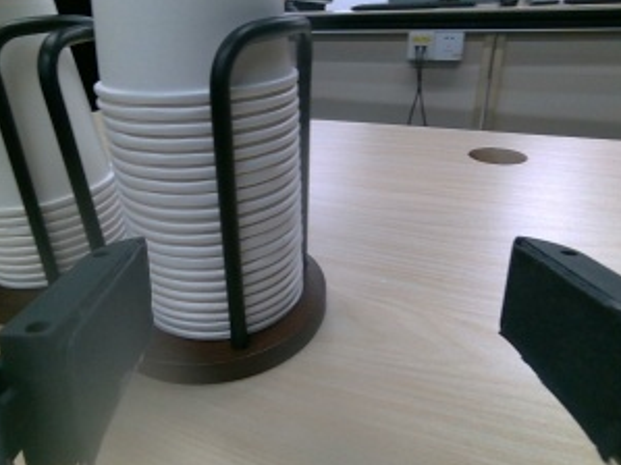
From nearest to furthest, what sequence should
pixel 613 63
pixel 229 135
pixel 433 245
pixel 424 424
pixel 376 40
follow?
1. pixel 229 135
2. pixel 424 424
3. pixel 433 245
4. pixel 613 63
5. pixel 376 40

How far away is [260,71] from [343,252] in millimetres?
142

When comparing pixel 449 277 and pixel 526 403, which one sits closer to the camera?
pixel 526 403

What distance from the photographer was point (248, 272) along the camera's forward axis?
17.3 cm

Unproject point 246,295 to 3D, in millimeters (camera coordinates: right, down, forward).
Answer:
(-25, 25, 176)

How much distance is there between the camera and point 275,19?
14.1 cm

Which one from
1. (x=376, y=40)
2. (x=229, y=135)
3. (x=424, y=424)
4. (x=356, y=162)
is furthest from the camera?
(x=376, y=40)

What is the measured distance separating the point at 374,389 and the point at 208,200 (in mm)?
95

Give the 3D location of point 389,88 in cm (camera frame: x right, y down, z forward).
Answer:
(28.8, -52.9, 166.8)

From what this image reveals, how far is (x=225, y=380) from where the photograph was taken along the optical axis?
0.18 metres

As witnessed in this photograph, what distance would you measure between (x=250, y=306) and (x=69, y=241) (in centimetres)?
10.1

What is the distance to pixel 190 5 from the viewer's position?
13.2 cm

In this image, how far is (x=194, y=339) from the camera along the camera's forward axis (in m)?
0.18

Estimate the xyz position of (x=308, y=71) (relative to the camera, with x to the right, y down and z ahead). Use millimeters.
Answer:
(-1, -65, 183)

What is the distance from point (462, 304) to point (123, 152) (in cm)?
16.6

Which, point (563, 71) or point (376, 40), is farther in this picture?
point (376, 40)

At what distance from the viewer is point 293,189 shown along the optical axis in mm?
180

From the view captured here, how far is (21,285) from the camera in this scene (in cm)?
21.5

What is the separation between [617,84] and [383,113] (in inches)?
28.56

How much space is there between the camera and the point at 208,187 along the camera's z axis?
153 mm

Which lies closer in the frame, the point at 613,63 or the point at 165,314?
the point at 165,314

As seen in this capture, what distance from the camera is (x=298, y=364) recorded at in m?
0.19

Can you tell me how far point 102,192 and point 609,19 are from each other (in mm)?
1534
